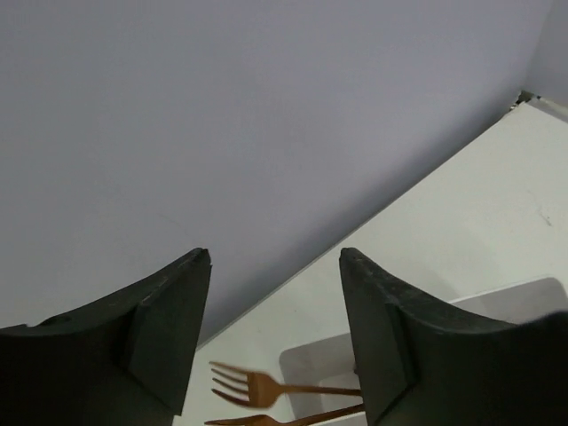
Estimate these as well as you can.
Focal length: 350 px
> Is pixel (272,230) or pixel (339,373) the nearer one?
pixel (339,373)
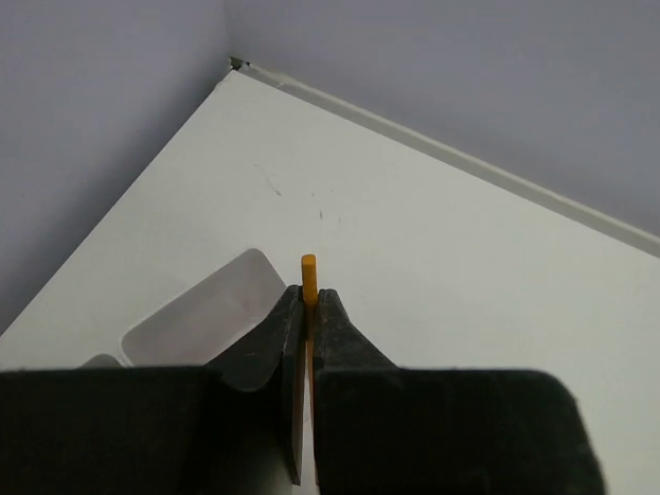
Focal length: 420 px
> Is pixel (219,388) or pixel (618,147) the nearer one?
pixel (219,388)
